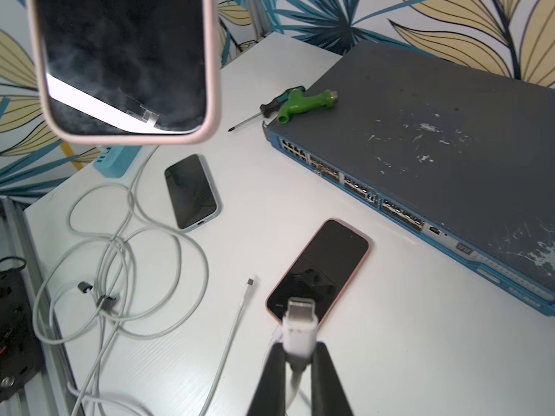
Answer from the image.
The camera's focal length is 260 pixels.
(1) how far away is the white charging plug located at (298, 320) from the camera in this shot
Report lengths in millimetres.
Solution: 85
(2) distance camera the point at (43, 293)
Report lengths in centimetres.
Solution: 44.5
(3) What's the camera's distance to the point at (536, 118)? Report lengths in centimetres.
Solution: 32.9
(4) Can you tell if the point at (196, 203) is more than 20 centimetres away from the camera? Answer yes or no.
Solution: yes
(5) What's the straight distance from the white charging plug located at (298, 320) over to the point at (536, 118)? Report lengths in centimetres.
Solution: 45.4
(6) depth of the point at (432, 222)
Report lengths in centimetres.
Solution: 29.6
